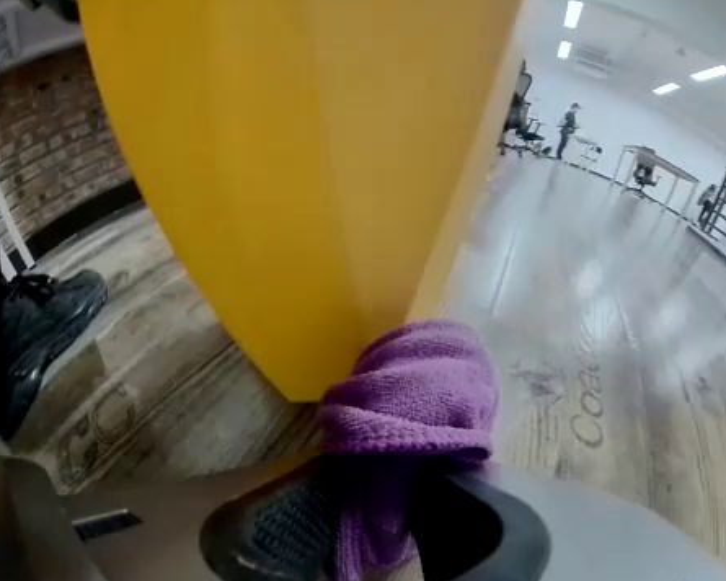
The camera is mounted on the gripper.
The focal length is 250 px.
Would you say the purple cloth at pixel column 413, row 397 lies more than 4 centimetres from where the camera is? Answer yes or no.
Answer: yes
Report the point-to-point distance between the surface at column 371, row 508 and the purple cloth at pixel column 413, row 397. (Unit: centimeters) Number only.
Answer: 5.1
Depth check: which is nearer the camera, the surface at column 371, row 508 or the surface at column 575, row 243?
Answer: surface at column 371, row 508
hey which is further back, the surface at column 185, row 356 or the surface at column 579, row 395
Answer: surface at column 185, row 356
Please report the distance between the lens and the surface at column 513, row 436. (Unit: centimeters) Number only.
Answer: 14.8
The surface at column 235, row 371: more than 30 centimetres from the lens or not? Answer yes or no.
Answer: no
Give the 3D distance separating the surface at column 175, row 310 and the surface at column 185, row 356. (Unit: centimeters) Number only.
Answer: 8.9
